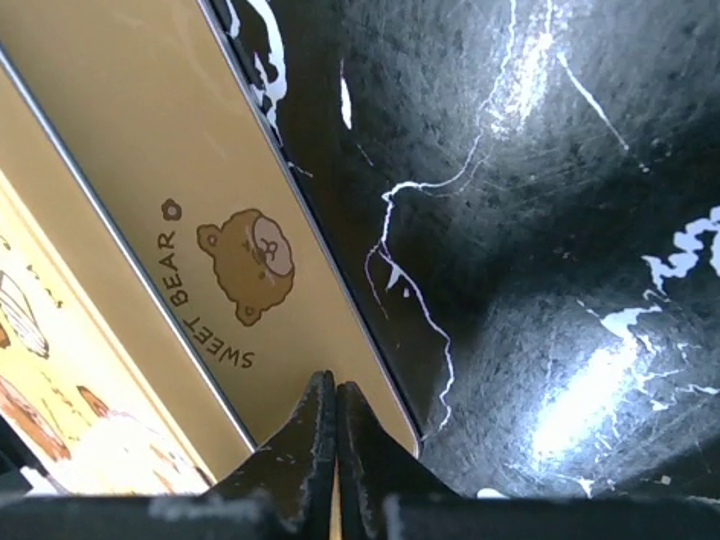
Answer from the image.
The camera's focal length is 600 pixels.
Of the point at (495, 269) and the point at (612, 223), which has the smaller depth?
the point at (612, 223)
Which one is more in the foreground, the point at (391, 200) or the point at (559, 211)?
The closer one is the point at (559, 211).
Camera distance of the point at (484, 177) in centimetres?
Its depth is about 11 cm.
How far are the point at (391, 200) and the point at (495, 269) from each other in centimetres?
3 cm
